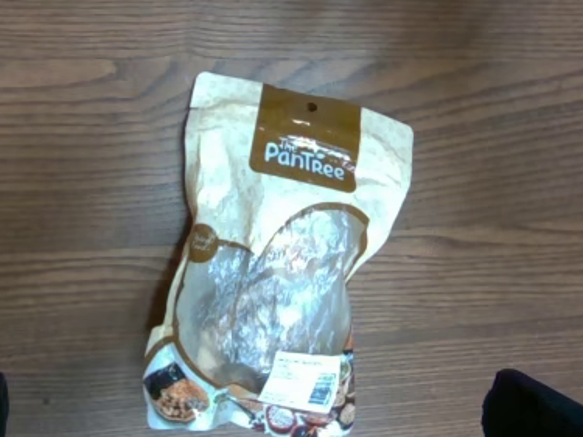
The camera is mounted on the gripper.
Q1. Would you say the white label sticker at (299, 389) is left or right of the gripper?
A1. right

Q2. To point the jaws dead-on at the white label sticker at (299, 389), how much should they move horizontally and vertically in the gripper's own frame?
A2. 1.4 inches to the right, 6.4 inches down

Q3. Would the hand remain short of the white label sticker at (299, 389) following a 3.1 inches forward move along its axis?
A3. yes

